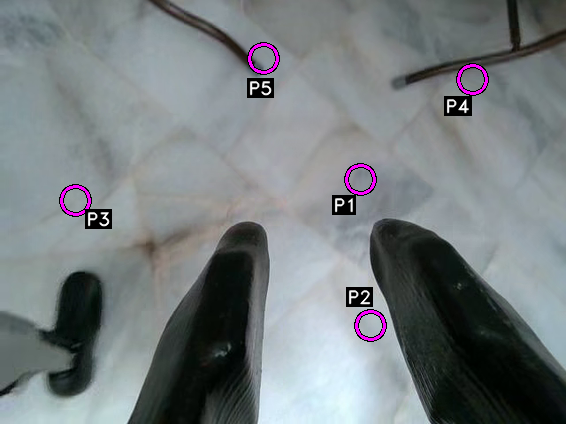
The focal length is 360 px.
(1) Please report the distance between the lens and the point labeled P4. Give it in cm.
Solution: Depth: 85.7 centimetres.
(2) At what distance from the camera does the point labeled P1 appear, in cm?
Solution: About 74.4 centimetres.
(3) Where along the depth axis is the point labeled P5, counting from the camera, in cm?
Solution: Its depth is about 79.9 centimetres.
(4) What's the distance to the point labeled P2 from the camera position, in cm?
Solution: Looks like 67.6 centimetres.
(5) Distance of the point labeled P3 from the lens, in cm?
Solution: About 64.5 centimetres from the camera.
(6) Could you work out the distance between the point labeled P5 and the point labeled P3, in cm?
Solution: Best guess: 48.8 centimetres.
